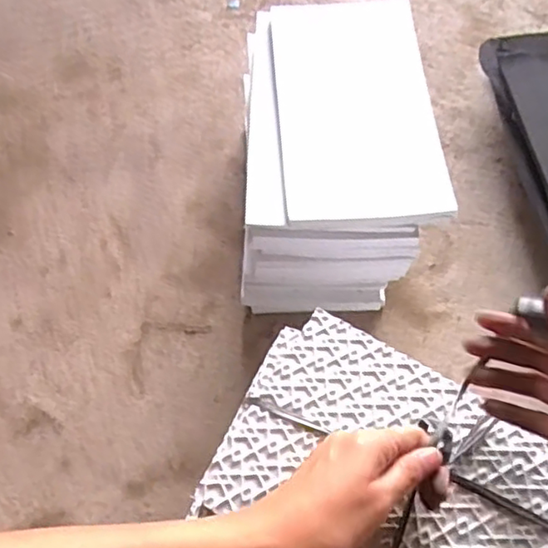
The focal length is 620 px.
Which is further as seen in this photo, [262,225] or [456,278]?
[456,278]

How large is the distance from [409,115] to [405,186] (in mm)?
89

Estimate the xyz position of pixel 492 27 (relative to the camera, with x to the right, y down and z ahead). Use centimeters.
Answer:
(32.4, -36.5, 93.2)

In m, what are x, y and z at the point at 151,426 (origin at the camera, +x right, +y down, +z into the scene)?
(-0.126, 0.157, 0.643)

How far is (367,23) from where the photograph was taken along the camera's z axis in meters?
0.68

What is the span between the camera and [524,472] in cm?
39.5

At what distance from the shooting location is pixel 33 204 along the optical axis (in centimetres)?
78.5

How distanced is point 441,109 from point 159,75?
39.8cm

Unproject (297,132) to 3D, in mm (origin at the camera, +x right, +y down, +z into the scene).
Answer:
(23, -139, 613)

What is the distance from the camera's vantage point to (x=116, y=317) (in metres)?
0.71

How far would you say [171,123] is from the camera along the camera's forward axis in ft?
2.78

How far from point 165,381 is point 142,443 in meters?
0.07

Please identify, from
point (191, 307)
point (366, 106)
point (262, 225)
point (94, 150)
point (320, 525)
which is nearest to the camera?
point (320, 525)

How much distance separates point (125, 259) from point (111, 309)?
0.07 m

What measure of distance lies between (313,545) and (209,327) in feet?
1.35

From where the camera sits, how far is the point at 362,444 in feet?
1.11

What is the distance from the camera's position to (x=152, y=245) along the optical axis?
29.65 inches

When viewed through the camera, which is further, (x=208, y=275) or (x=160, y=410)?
(x=208, y=275)

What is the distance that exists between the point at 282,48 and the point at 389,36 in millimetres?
118

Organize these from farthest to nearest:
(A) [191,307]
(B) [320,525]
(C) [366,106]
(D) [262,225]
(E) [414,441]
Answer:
(A) [191,307] → (C) [366,106] → (D) [262,225] → (E) [414,441] → (B) [320,525]

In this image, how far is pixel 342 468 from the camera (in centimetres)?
32.9

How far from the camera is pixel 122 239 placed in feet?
2.48

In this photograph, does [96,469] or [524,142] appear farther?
[524,142]
